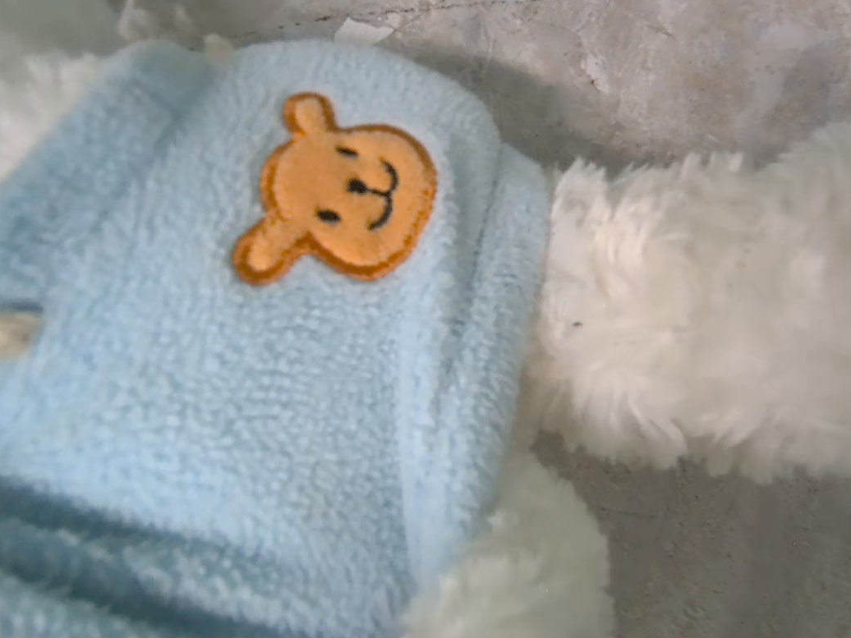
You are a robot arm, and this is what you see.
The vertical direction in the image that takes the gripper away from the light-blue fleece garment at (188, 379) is down.
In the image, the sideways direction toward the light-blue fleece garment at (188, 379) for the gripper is left.
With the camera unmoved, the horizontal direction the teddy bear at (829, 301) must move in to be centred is left.
